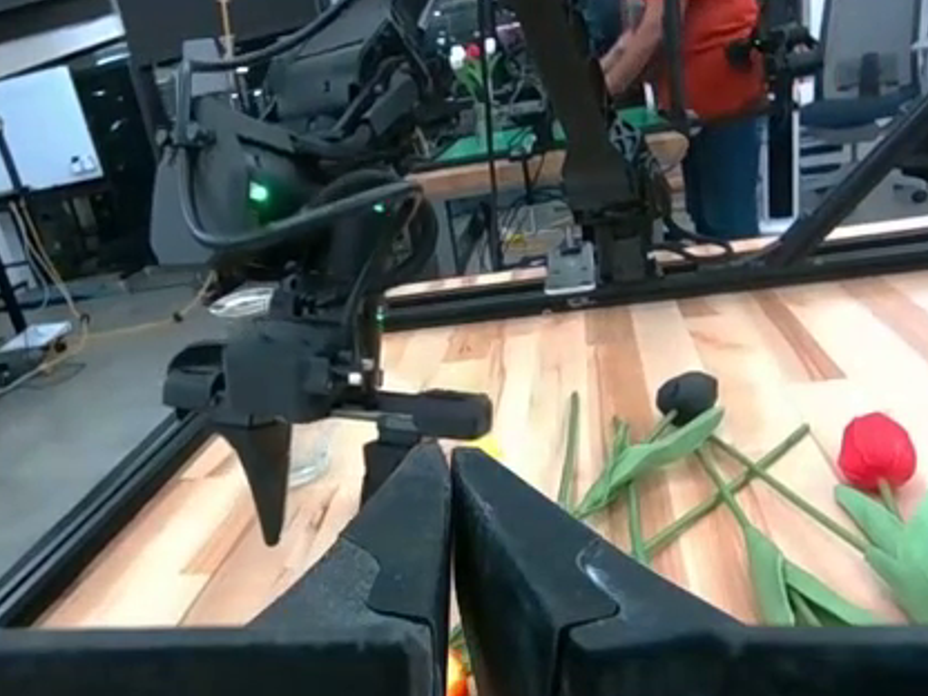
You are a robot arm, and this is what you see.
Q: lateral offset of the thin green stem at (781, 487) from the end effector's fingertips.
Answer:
Right: 20.8 cm
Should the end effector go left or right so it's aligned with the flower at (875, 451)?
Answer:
Right
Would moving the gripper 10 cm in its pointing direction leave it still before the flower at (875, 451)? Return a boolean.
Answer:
True
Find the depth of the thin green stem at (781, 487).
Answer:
39.1 cm
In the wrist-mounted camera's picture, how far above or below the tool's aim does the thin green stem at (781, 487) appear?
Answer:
Down: 14.5 cm
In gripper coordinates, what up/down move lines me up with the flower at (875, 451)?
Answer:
Down: 11.7 cm
